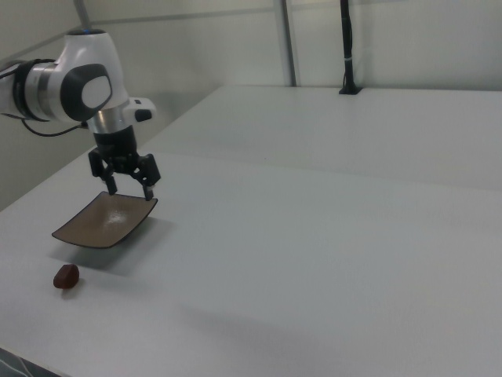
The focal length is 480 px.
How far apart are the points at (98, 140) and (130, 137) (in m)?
0.06
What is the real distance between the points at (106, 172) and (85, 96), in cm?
24.1
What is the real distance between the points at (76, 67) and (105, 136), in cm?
16.6
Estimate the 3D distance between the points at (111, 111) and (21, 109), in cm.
14.9
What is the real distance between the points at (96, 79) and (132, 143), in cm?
17.7
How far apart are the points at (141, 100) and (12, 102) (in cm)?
23.5
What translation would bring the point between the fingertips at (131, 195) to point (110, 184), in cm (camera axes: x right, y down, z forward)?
-4.5, -2.2, -0.3
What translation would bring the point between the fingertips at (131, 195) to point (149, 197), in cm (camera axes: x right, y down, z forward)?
4.5, 0.5, -2.8
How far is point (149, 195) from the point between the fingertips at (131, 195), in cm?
5.5
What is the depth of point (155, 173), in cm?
96.7
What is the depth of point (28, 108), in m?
0.79
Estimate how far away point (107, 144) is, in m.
0.91
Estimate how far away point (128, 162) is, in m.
0.95
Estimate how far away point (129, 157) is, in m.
0.94
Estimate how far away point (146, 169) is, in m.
0.94
